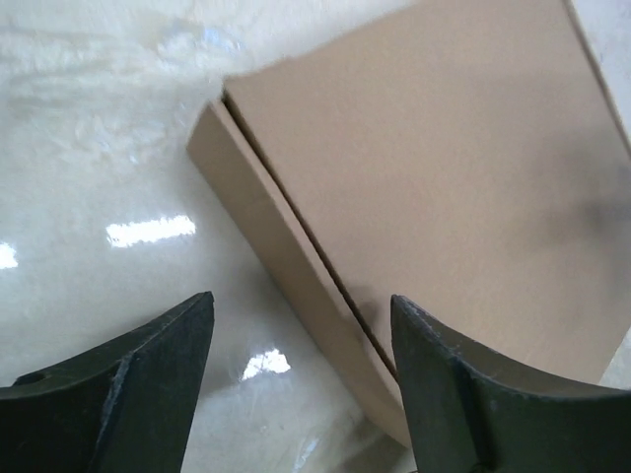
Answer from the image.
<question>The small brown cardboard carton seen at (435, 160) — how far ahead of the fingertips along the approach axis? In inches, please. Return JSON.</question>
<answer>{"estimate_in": 2.8}</answer>
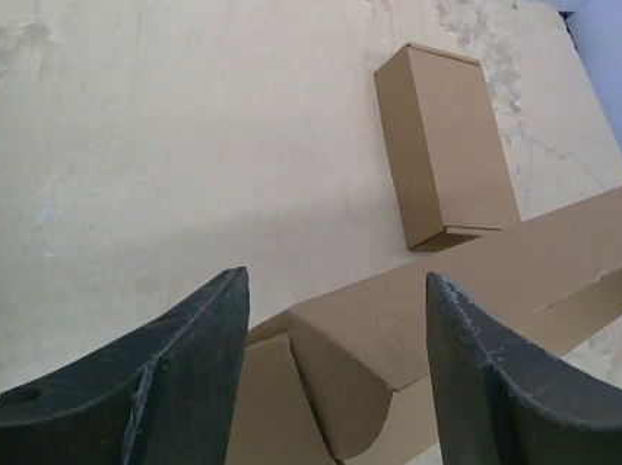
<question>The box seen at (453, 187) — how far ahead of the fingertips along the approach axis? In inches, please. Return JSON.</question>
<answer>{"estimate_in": 9.3}</answer>
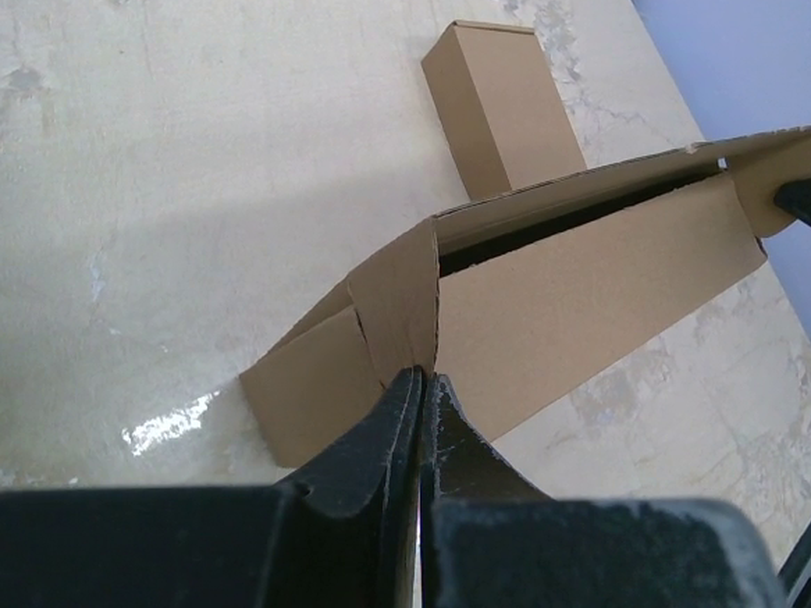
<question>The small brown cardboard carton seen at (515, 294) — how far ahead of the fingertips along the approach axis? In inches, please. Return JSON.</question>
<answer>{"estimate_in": 2.0}</answer>
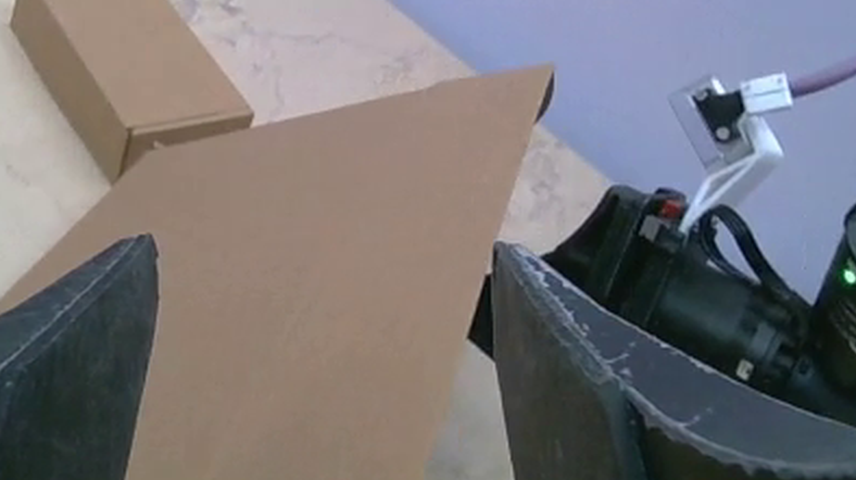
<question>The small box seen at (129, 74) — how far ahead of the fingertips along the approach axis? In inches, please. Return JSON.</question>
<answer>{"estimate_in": 12.2}</answer>
